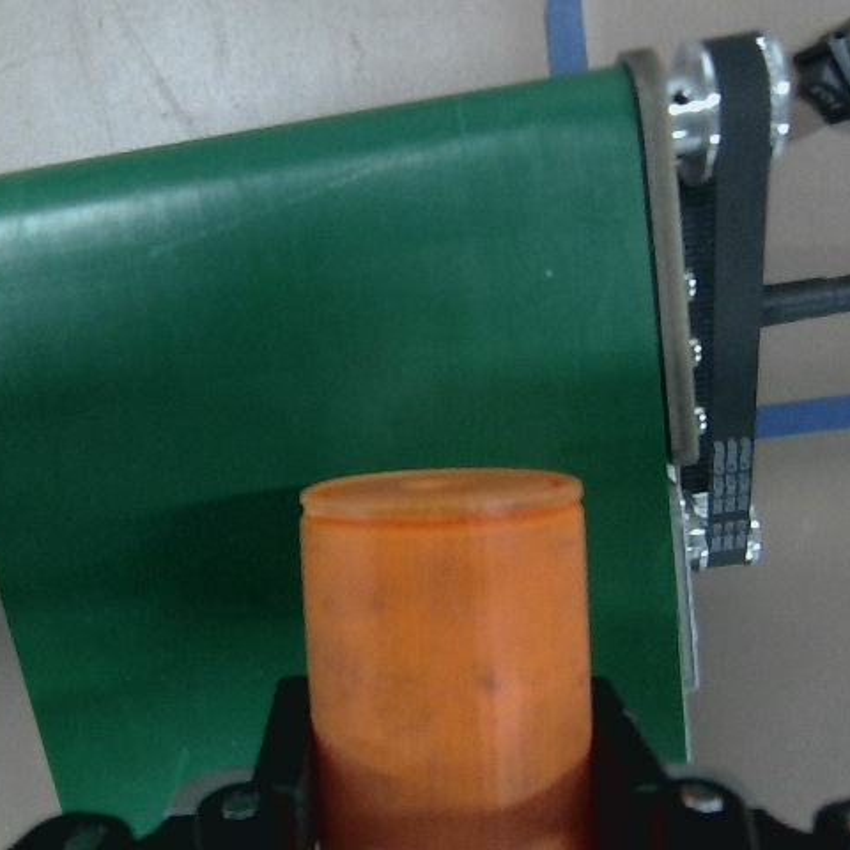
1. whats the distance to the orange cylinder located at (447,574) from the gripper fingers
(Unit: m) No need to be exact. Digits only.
0.05
